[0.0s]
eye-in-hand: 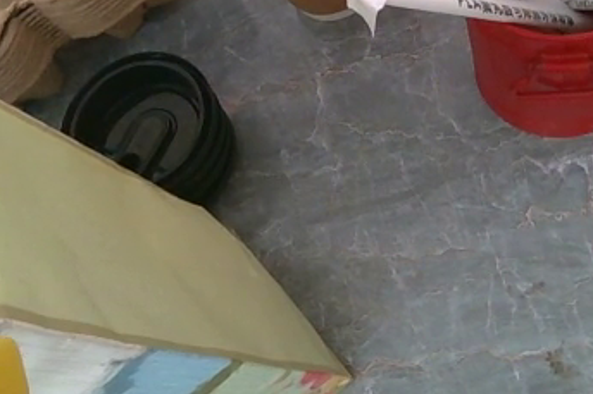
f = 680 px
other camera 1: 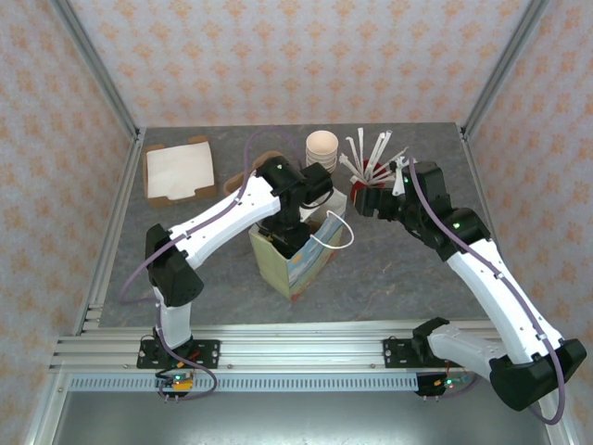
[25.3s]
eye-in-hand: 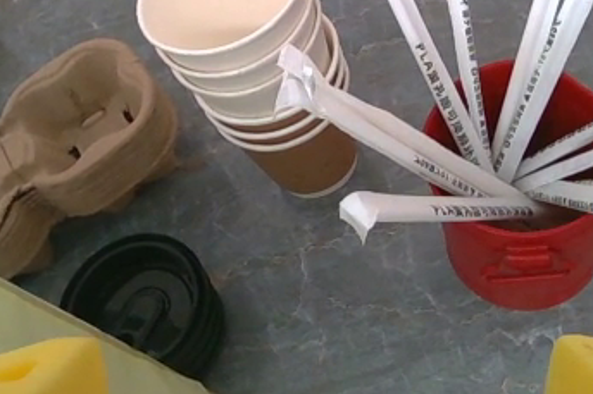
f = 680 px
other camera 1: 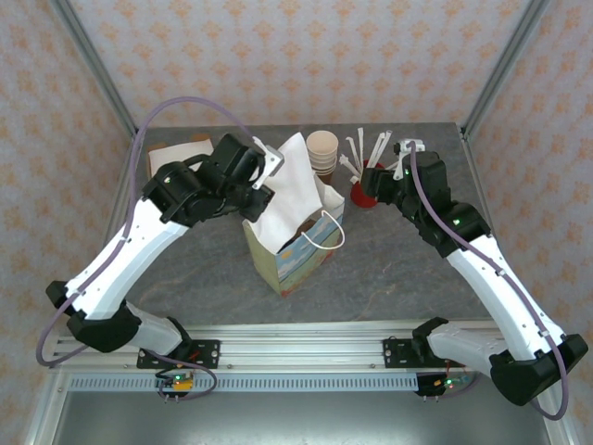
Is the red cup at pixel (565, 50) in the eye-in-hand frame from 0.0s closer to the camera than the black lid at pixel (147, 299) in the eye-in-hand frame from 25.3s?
Yes.
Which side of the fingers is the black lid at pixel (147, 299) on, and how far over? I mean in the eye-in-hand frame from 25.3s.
Left 4.2 inches.
